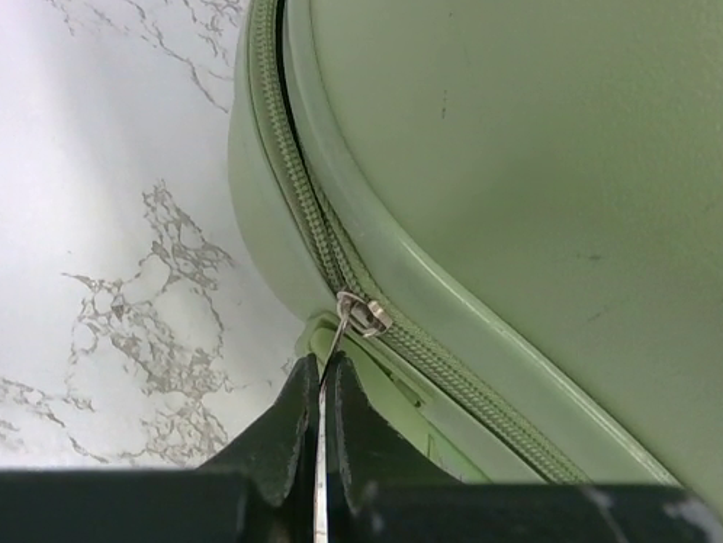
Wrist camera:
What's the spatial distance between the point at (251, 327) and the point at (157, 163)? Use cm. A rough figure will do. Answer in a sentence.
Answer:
I'd say 8 cm.
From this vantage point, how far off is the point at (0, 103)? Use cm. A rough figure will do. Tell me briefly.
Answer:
23 cm from the camera.
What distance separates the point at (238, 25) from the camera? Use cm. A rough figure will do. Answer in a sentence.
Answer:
I'd estimate 27 cm.
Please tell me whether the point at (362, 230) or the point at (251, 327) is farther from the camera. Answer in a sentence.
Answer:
The point at (251, 327) sits farther back.
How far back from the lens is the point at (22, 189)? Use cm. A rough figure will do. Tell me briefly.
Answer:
Around 22 cm.
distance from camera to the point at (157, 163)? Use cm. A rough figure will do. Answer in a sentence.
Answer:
I'd say 25 cm.
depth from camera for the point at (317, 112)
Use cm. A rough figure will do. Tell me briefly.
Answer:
12 cm or so.
